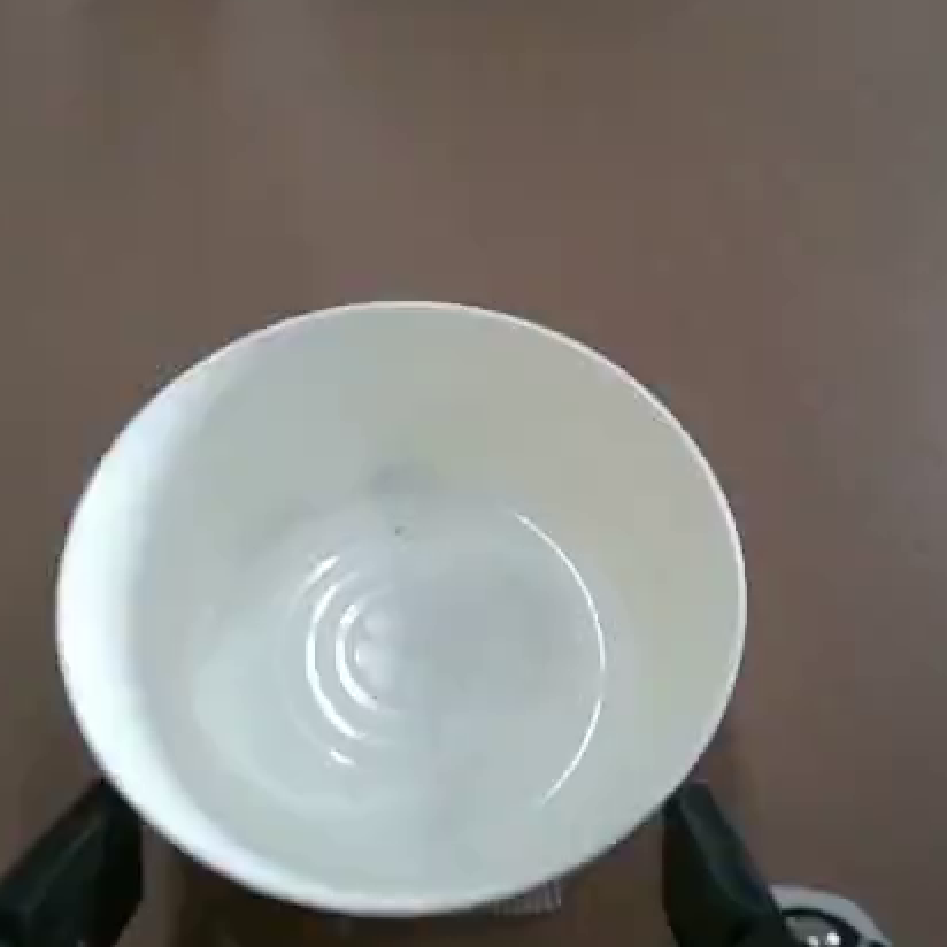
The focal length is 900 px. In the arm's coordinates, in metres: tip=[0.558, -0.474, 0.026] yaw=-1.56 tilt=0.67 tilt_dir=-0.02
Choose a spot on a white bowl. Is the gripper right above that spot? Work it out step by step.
White bowl: at (401, 610)
Spot straight below the gripper: (407, 797)
Offset right in the picture ≈ -0.002 m
Offset up in the picture ≈ 0.036 m
Picture right, in the arm's axes = (cos(yaw), sin(yaw)) = (cos(-1.56), sin(-1.56)) = (0.011, -1.000)
Picture up, in the arm's axes = (-sin(yaw), cos(yaw)) = (1.000, 0.011)
Move = offset right × picture right + offset up × picture up = -0.002 × (0.011, -1.000) + 0.036 × (1.000, 0.011) = (0.036, 0.002) m
Goal = tip + move = (0.558, -0.474) + (0.036, 0.002) = (0.594, -0.472) m
Distance to move = √(0.036² + 0.002²) = 0.036 m
Lined up (within 0.02 m)? 0.036 ≥ 0.02, so no
